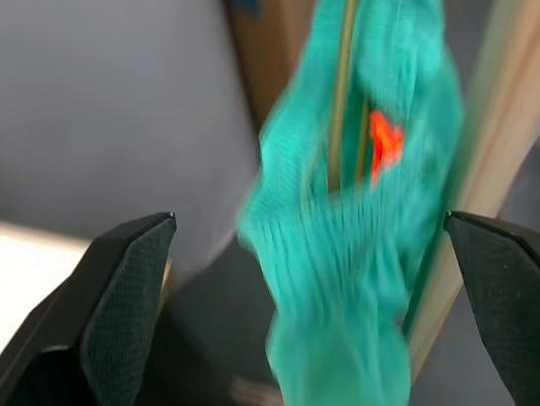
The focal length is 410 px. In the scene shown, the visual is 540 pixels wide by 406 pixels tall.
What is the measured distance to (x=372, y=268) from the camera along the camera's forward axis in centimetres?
13.0

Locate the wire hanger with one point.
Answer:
[342,63]

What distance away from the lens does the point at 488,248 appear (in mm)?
89

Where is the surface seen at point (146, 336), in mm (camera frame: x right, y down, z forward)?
(-26, 28, 88)

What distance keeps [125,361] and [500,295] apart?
75 mm

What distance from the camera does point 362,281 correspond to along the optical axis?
0.125 m

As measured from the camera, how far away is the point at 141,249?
85 mm

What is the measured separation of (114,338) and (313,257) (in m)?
0.064

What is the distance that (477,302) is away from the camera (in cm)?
9.5

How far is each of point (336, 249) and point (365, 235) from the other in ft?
0.034

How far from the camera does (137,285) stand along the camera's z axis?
8.2cm

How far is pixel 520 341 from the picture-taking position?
0.078 metres

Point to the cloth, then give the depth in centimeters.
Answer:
(356, 249), 11.8 centimeters

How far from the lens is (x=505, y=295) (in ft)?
0.272

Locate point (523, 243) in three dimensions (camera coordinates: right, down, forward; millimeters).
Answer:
(49, 8, 79)
